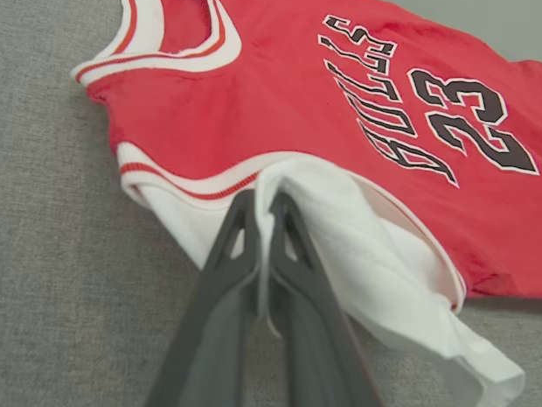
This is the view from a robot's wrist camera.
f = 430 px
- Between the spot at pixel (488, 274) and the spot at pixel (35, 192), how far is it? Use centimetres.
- 20.2 centimetres
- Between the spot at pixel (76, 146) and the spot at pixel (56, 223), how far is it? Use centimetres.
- 3.5 centimetres
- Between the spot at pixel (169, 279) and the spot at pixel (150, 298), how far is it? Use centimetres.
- 0.9 centimetres
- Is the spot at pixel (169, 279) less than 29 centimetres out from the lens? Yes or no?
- yes
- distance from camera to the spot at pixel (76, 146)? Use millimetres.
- 164 millimetres
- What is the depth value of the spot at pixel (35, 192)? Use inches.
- 5.8 inches
